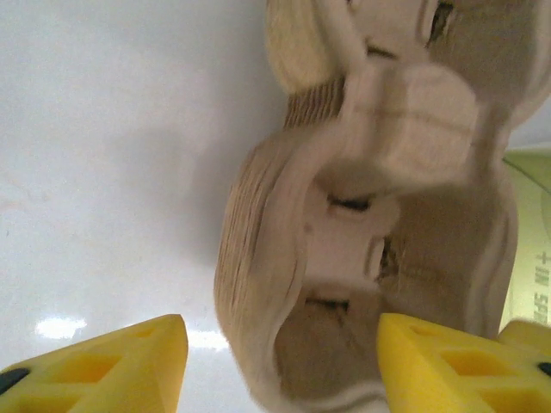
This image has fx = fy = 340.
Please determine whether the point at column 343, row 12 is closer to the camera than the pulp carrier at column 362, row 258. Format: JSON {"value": true}
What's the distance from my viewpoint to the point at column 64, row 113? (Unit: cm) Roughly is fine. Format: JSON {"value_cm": 14}
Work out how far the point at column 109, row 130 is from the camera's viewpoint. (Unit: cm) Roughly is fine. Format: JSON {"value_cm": 15}
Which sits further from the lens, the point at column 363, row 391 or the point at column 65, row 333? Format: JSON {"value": "point at column 65, row 333"}
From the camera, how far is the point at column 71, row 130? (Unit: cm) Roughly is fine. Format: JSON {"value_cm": 15}
